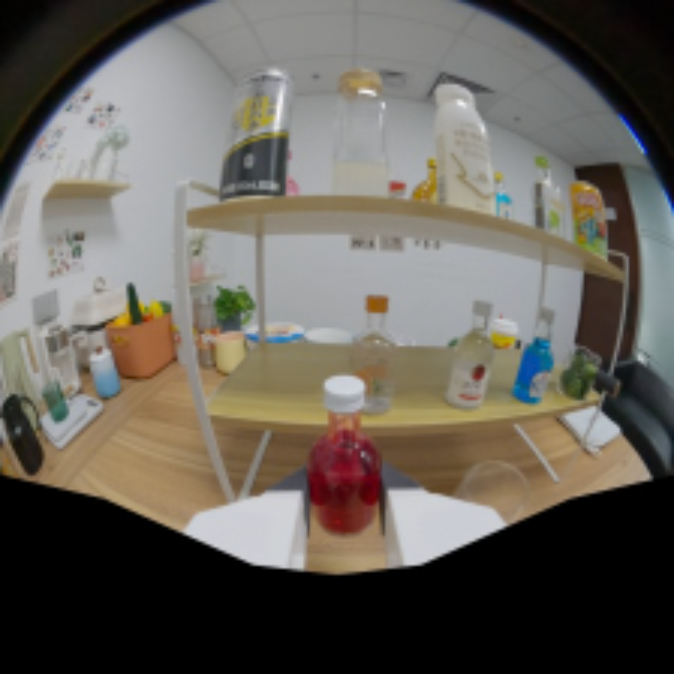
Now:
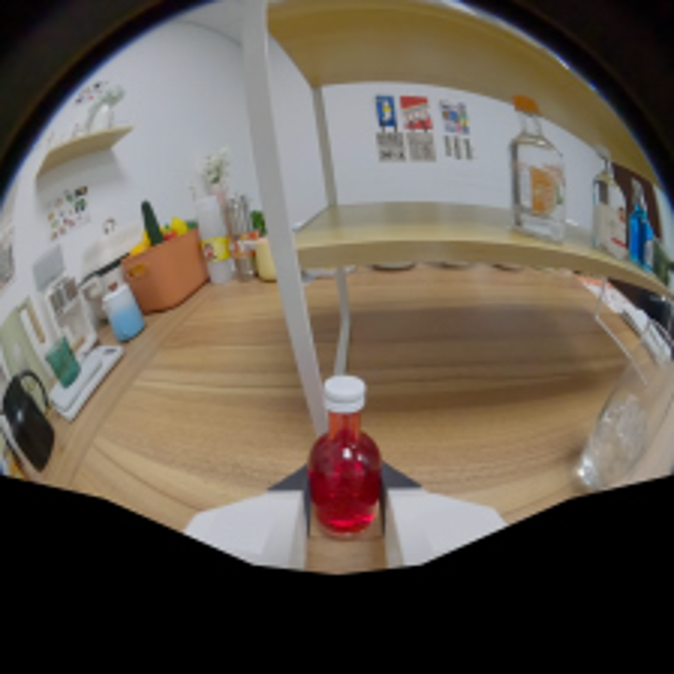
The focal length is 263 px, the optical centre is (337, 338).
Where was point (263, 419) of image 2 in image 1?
[201, 487]
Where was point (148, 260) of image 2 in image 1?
[129, 334]
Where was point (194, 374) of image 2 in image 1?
[157, 444]
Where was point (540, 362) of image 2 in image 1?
[420, 470]
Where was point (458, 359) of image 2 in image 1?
hidden
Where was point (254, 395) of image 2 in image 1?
[197, 470]
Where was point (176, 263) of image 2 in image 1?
[150, 342]
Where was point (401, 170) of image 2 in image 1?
[369, 259]
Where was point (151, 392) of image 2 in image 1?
[126, 450]
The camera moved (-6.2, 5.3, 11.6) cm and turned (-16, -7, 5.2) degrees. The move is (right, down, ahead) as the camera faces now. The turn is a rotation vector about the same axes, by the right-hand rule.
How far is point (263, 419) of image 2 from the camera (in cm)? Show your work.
In image 1: (201, 487)
Lens distortion: too large to triangulate
Depth by eye ≈ 23.3 cm
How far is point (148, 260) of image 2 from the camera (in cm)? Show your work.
In image 1: (129, 334)
Lens distortion: too large to triangulate
Depth by eye ≈ 42.3 cm
